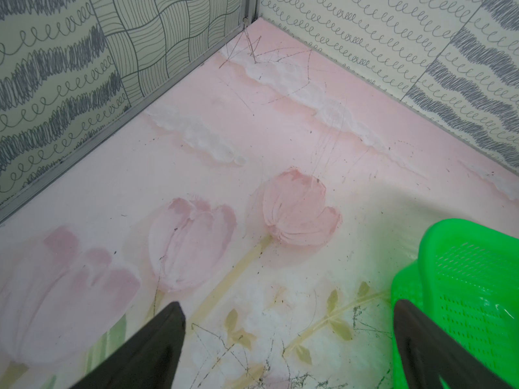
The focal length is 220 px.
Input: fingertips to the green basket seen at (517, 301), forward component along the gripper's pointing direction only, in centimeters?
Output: 13.8
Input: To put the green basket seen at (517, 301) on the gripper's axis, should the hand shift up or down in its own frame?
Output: down
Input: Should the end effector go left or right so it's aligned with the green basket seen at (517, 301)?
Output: right
